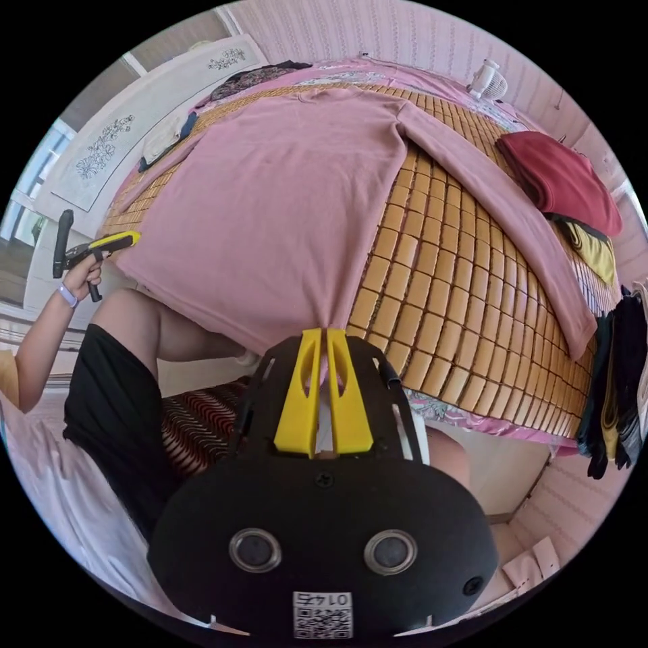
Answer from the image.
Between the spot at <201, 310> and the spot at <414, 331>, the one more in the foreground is the spot at <414, 331>.
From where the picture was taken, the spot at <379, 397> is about 74mm away.
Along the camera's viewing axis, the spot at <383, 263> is 183mm out.
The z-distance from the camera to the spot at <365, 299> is 182mm.
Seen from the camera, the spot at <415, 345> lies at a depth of 171mm.
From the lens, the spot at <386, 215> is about 189mm away.
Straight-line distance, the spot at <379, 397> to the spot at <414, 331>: 120mm.
